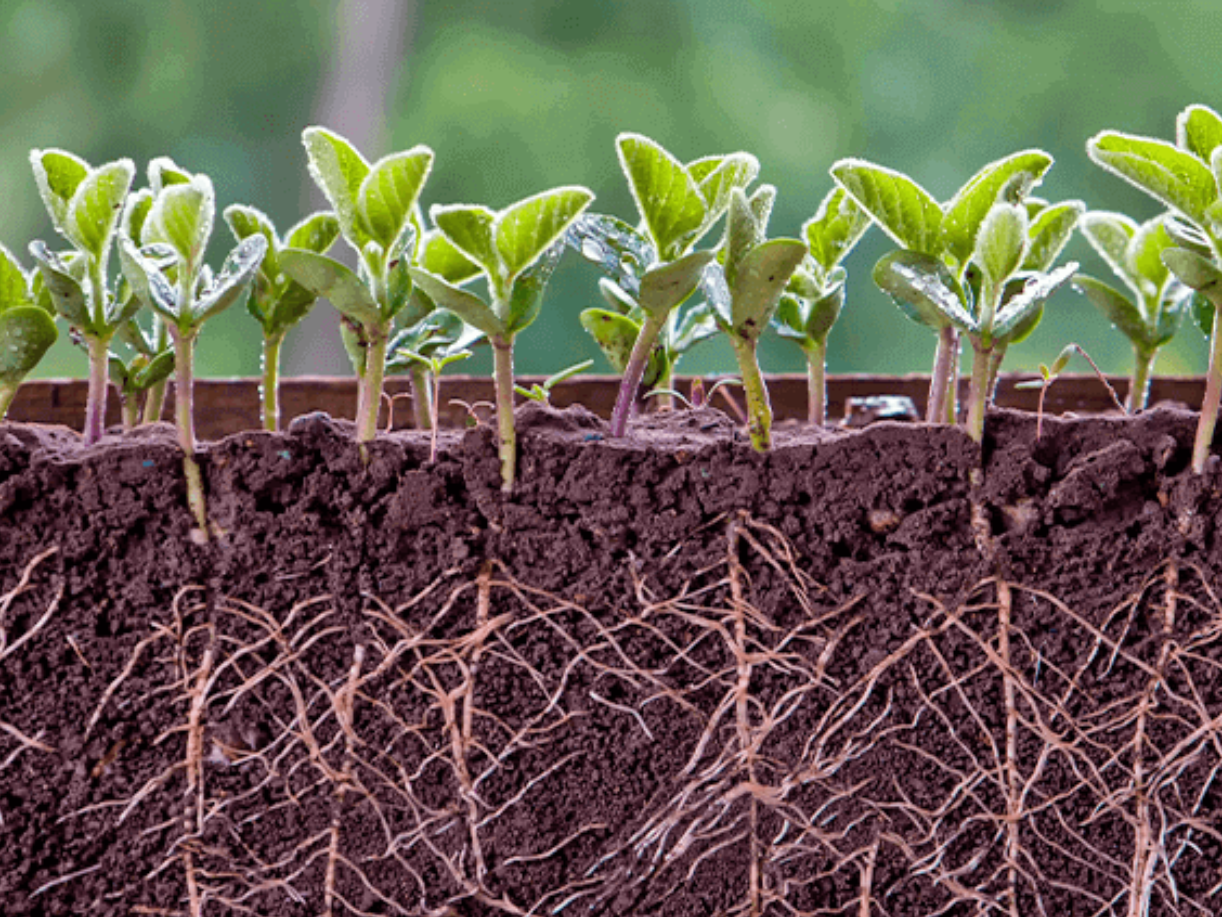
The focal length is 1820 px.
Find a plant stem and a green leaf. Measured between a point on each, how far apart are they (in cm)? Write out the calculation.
Plant stem: at (189, 432), depth ≈ 50.0 cm
Green leaf: at (1158, 170), depth ≈ 48.3 cm
Offset in the image plane ≈ 27.2 cm
Depth offset = 50.0 - 48.3 = 1.7 cm
Straight-line distance = √(offset in the image plane² + depth offset²) = √(27.2² + 1.7²) = 27.3 cm
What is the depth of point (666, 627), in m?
0.51
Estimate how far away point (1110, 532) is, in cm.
50.8
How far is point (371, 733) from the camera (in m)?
0.51
